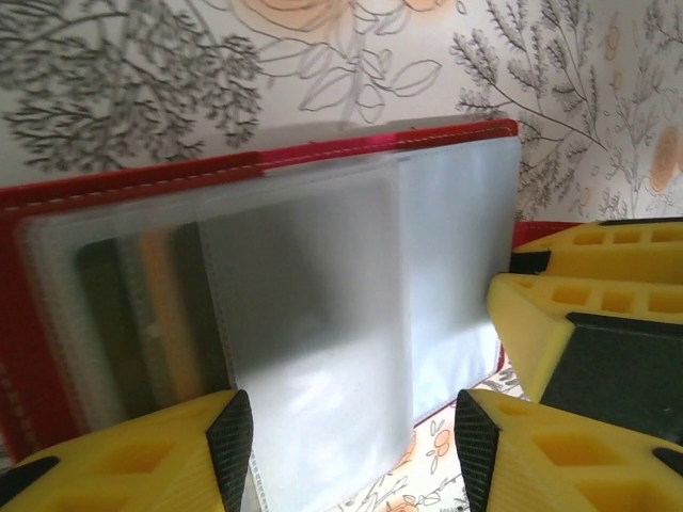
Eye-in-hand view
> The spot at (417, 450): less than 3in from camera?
no
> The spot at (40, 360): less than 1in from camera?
no
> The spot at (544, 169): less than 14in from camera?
yes
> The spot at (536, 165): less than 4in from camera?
no
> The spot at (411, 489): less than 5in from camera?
no
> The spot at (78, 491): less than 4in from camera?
yes
